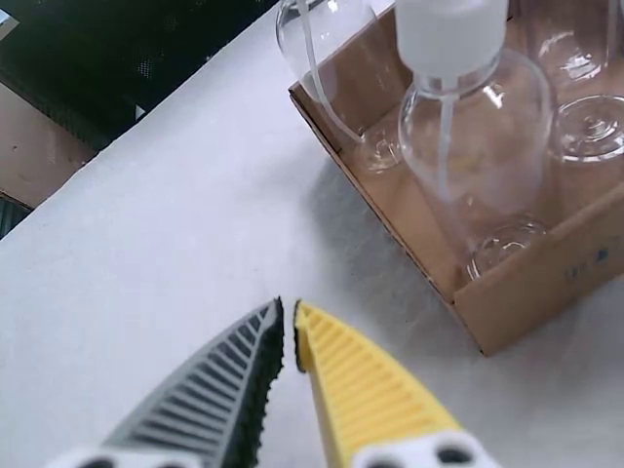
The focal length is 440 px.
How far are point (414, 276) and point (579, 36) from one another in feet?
0.421

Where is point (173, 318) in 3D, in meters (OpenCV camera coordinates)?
(-0.067, 0.046, 0.231)

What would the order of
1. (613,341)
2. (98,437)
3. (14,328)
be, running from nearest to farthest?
(613,341)
(98,437)
(14,328)

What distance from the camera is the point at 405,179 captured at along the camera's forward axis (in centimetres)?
20.3

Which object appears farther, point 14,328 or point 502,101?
point 14,328

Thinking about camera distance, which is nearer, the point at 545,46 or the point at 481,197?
the point at 481,197

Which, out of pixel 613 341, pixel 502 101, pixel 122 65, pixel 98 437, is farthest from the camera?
pixel 122 65

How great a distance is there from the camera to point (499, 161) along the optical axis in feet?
0.335

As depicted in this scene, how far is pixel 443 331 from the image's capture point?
16.6cm

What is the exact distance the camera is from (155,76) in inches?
20.45

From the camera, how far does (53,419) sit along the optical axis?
0.775 feet

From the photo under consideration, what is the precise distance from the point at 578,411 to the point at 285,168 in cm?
16.9

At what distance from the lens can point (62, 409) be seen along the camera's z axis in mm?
237

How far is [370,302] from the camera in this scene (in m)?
0.184

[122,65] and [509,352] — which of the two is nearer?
[509,352]

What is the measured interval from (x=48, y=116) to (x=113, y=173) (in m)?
0.501

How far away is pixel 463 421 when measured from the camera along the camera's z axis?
0.149 m

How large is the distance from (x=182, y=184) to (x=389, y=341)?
0.168 metres

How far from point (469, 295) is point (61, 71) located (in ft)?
2.884

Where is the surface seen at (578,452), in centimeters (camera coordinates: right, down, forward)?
(8.3, 6.7, 13.2)

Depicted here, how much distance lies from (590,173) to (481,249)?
5.3 cm

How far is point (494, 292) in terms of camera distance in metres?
0.120

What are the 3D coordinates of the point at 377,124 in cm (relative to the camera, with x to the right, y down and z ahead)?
(3.6, -5.1, 21.4)
